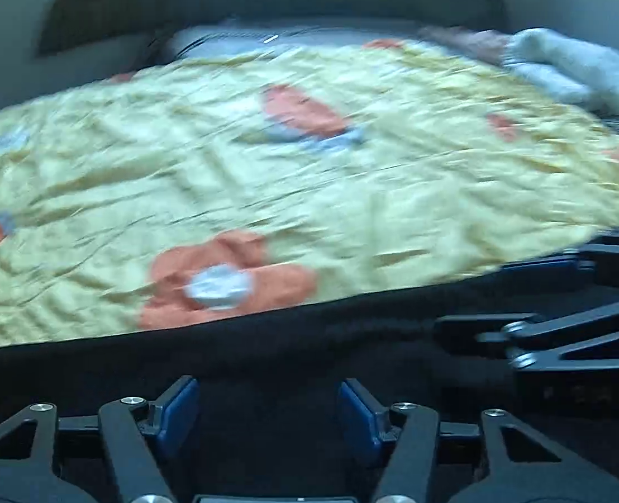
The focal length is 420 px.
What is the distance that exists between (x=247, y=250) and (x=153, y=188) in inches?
4.29

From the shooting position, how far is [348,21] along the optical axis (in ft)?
4.625

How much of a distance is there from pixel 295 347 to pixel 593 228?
11.46 inches

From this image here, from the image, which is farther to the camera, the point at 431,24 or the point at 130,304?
the point at 431,24

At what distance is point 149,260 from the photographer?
0.242m

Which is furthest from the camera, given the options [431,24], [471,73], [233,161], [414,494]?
[431,24]

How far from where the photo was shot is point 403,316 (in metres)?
0.209

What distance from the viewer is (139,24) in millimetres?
1098

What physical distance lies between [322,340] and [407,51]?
0.757 metres

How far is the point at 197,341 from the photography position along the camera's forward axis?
0.602ft

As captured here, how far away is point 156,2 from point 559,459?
1.410 metres

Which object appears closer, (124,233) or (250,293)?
(250,293)

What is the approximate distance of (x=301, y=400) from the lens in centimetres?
16.9

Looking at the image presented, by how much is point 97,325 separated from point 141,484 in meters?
0.160

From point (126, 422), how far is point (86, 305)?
0.490ft

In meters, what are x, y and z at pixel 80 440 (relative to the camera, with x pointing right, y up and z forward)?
(-0.055, -0.045, 0.082)

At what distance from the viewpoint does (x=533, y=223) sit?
0.302 meters

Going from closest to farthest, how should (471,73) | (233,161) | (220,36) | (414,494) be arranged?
(414,494), (233,161), (471,73), (220,36)

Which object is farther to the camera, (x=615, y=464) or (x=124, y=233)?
(x=124, y=233)

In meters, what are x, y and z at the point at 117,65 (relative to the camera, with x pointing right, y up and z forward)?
(-0.596, 0.608, 1.139)

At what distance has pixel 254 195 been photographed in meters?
0.300

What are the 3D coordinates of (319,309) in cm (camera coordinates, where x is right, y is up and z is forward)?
(0.5, -2.9, 20.6)

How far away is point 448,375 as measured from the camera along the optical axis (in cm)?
17.8
